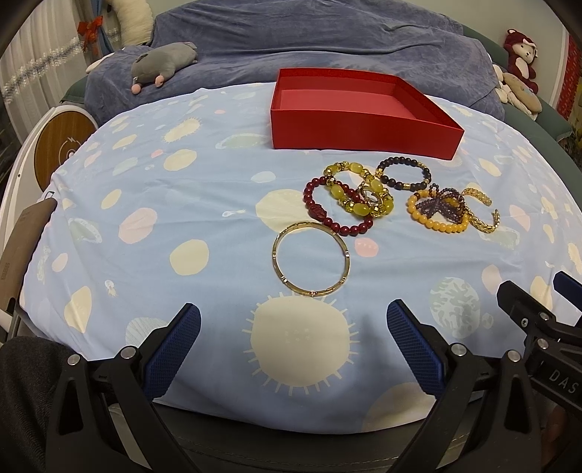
Of the two, the spot at pixel 335,302 and the spot at pixel 466,157, the one nearest the camera is the spot at pixel 335,302.
Looking through the camera, the spot at pixel 355,317 is about 14 cm away.
The spot at pixel 166,184 has a depth from the camera of 22 cm.
The camera depth at the spot at pixel 252,310 is 14 cm.
